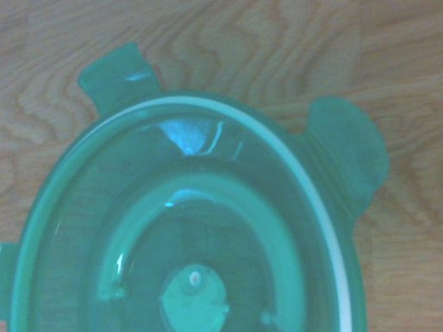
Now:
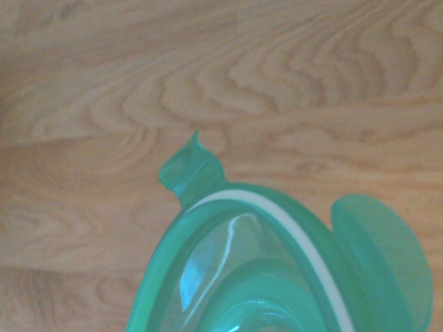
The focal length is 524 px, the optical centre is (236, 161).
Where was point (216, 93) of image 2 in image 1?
[7, 120]
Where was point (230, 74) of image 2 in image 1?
[19, 101]
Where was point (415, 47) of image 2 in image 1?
[166, 74]
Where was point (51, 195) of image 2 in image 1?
out of view
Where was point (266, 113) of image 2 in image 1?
[47, 142]
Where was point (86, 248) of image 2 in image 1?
out of view
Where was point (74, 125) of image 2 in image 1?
out of view
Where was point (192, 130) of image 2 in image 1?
out of view
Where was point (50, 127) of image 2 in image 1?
out of view
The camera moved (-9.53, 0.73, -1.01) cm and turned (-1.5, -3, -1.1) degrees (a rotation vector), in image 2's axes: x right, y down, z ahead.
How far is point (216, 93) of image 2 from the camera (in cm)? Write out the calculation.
Same point in image 1: (7, 120)
Lens distortion: small
With the camera's turn undone = (7, 120) rotated by (1.5, 3, 1.1) degrees = (39, 103)
Parallax in x = 39 - 216 = -177 px
Pixels from centre = 39 - 236 = -197 px
Depth = (focal length * move right - pixels from centre * move ahead) / parallax = (524 * (-9.53) - (-197) * (-1.01)) / (-177) = (-4993.72 - 198.97) / (-177) = -5192.69 / (-177) = 29.3 cm
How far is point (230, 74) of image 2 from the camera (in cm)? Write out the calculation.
Same point in image 1: (19, 101)
Lens distortion: small
With the camera's turn undone = (19, 101) rotated by (1.5, 3, 1.1) degrees = (51, 85)
Parallax in x = 51 - 230 = -179 px
Pixels from centre = 51 - 236 = -185 px
Depth = (focal length * move right - pixels from centre * move ahead) / parallax = (524 * (-9.53) - (-185) * (-1.01)) / (-179) = (-4993.72 - 186.85) / (-179) = -5180.57 / (-179) = 28.9 cm
